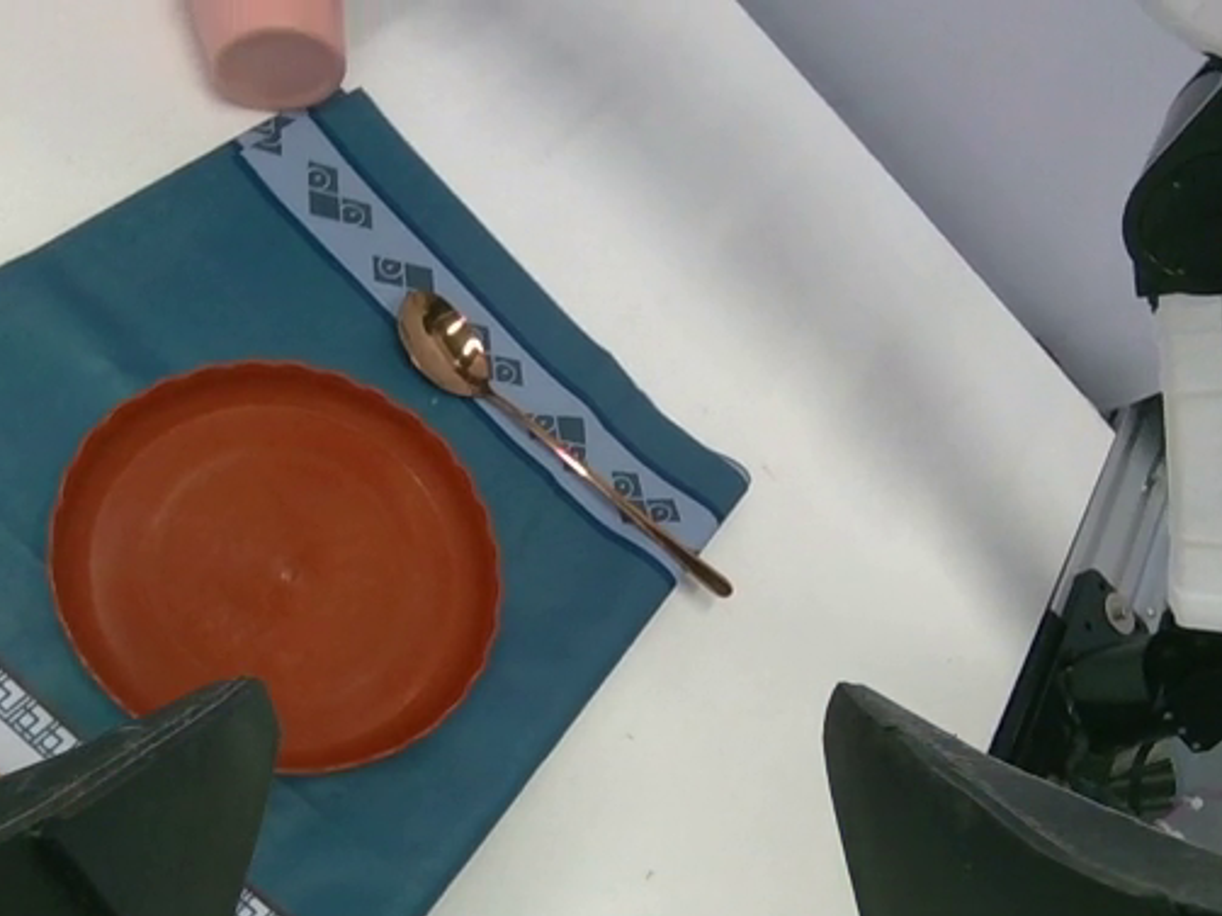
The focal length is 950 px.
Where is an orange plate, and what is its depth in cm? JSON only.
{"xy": [268, 523], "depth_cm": 39.6}
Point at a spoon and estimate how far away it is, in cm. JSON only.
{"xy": [443, 341], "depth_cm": 44.2}
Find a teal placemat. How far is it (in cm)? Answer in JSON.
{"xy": [275, 249], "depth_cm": 43.9}
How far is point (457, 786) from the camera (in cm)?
39.4
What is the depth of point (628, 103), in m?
0.58
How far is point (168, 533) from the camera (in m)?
0.38
